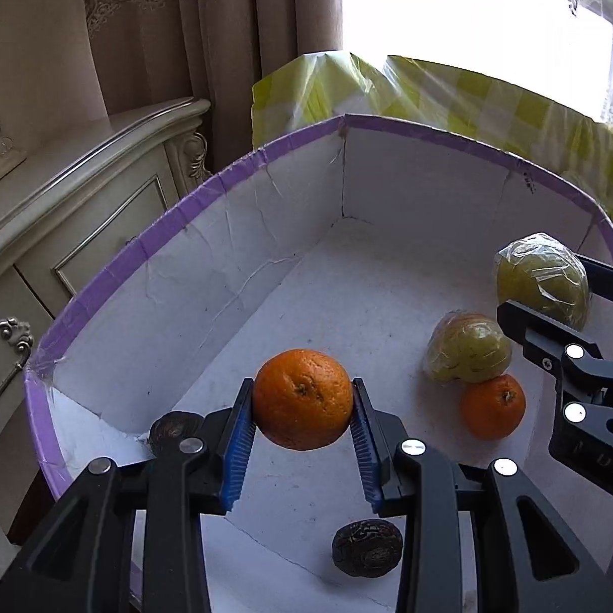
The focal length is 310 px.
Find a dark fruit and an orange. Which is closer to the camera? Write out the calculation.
Dark fruit: pixel (178, 424), depth ≈ 17.0 cm
Orange: pixel (303, 390), depth ≈ 9.6 cm
Depths: 9.6 < 17.0
Answer: orange
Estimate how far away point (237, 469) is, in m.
0.077
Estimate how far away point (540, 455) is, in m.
0.155
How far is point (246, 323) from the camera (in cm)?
24.1
